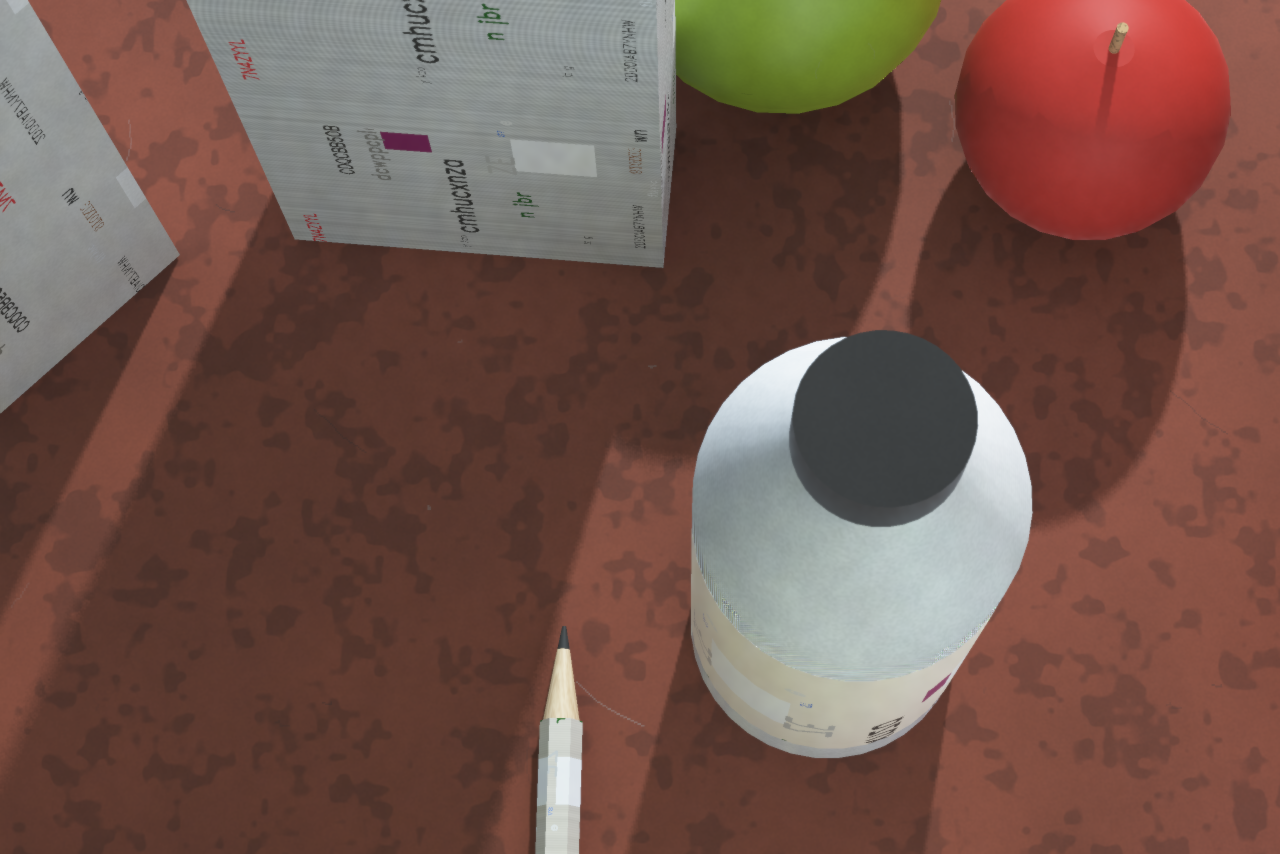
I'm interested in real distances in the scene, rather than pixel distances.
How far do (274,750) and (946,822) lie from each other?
0.154 meters

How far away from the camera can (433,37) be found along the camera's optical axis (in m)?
0.437

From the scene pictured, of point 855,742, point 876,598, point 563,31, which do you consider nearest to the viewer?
point 876,598

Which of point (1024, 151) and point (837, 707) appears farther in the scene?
point (1024, 151)

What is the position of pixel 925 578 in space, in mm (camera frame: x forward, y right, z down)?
(390, 49, 26)

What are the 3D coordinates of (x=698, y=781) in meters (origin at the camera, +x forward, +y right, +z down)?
(0.512, 0.013, 0.081)

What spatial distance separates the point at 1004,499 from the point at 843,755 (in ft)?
0.422

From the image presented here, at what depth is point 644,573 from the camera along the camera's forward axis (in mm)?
527

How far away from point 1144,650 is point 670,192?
0.158 metres

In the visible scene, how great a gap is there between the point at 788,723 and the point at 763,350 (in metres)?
0.103

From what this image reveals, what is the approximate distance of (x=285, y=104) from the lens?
1.556 feet

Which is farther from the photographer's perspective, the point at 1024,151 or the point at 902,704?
the point at 1024,151

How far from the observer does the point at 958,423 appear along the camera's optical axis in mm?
364

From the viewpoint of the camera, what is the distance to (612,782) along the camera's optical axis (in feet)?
1.682

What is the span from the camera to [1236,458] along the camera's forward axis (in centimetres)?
53.2

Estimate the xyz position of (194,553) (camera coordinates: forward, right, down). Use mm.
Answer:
(530, -105, 30)

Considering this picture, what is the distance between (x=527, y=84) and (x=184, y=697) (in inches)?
6.64

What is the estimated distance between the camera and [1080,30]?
0.501m

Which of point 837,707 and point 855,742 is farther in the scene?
point 855,742

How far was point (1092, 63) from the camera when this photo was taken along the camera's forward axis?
498mm

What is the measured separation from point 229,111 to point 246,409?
0.257 ft

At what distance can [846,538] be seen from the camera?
0.381m

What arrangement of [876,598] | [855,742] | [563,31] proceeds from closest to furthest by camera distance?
1. [876,598]
2. [563,31]
3. [855,742]
